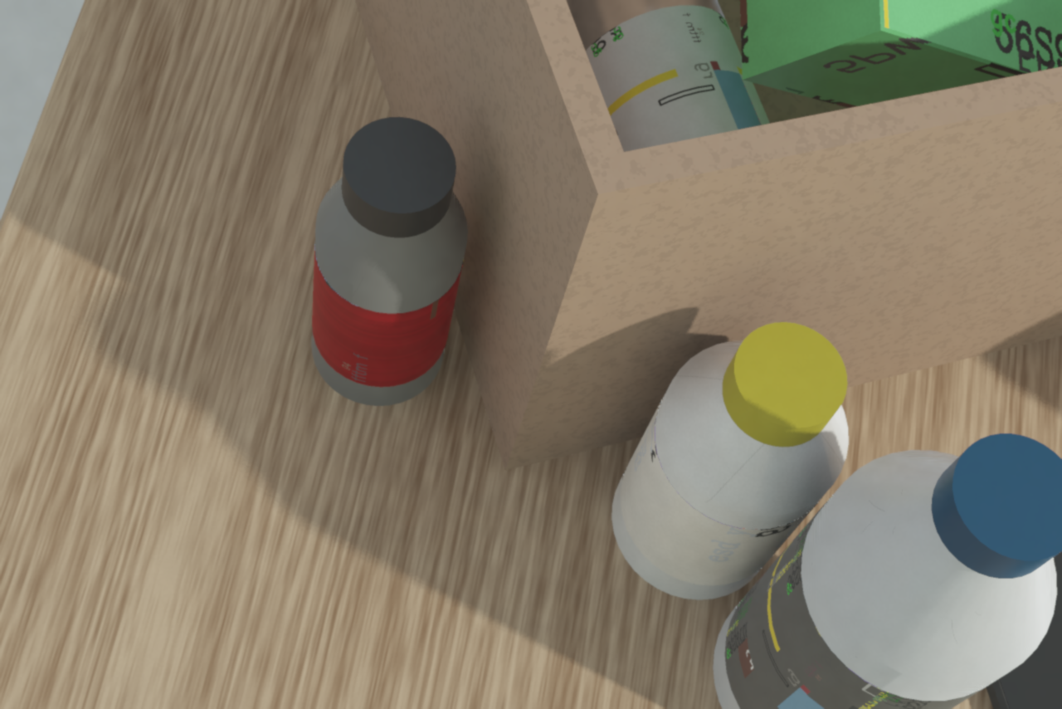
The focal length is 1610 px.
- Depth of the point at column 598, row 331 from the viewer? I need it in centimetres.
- It's about 43.3 cm away.
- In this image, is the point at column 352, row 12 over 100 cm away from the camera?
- Nope.
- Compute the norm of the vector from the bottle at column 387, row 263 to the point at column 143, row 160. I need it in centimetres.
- 14.4 cm
